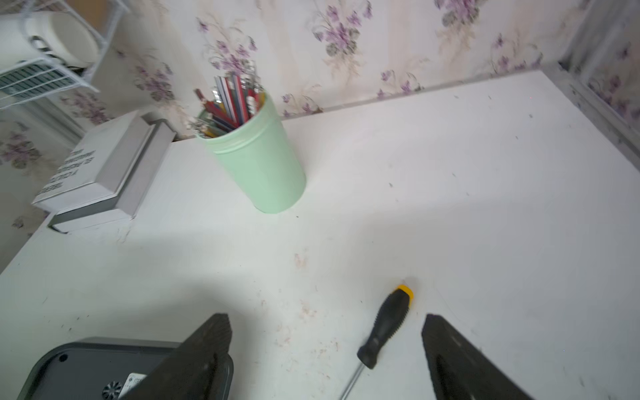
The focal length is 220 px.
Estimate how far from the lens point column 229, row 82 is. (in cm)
31.5 centimeters

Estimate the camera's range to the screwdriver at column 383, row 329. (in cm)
23.6 centimeters

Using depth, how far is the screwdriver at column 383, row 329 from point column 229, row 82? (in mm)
351 millimeters

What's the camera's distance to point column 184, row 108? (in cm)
57.3 centimeters

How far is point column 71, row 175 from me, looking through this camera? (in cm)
45.1 centimeters

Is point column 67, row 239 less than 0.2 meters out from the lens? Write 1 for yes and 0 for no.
0

